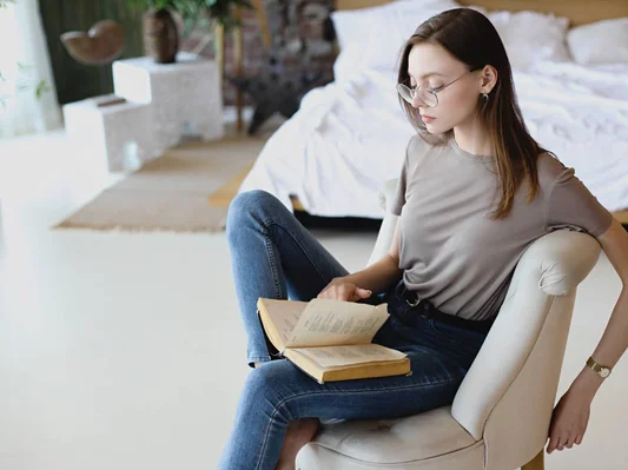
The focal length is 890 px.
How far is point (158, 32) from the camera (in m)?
5.051
